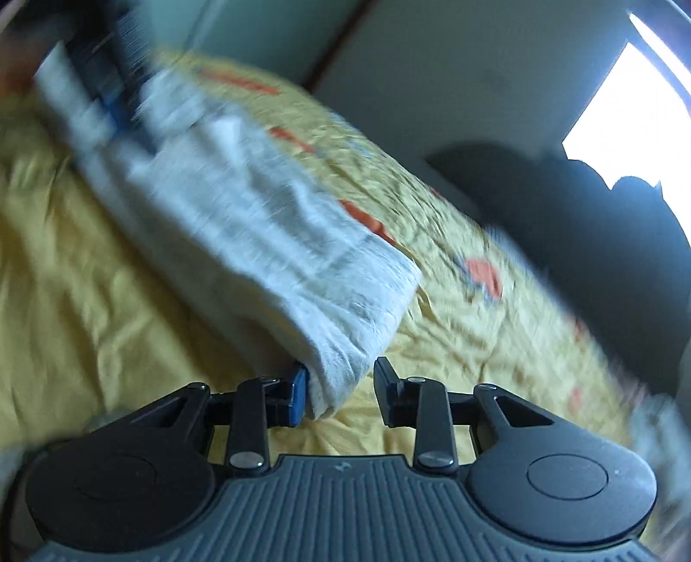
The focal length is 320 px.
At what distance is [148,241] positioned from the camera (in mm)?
140

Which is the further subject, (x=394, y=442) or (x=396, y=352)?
(x=396, y=352)

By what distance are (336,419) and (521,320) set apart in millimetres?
379

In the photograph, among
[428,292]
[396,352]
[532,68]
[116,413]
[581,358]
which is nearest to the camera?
[116,413]

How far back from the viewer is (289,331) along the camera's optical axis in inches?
5.01

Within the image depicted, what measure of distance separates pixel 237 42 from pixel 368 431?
133.4 centimetres

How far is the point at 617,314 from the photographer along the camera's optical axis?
1.159m

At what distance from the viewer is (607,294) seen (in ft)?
3.816

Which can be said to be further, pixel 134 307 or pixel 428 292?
pixel 428 292

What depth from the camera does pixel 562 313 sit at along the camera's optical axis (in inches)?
25.46

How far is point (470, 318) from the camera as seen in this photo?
315 mm

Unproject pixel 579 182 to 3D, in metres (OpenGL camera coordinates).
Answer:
(1.056, 0.496, -1.104)

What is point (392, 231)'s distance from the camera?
0.356 meters

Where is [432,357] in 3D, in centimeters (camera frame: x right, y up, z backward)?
(6.4, -4.8, -22.8)

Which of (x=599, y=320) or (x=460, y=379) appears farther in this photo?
(x=599, y=320)

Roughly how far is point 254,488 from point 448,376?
19.9cm

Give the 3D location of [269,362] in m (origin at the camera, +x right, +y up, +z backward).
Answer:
(-0.032, -0.030, -0.132)

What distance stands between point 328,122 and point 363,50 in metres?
1.104

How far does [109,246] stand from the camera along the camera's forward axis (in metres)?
0.138

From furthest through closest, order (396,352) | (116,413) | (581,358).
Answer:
(581,358), (396,352), (116,413)

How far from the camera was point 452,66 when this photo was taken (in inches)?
45.76

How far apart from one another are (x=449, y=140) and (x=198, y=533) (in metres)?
1.539

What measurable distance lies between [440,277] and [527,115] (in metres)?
1.316
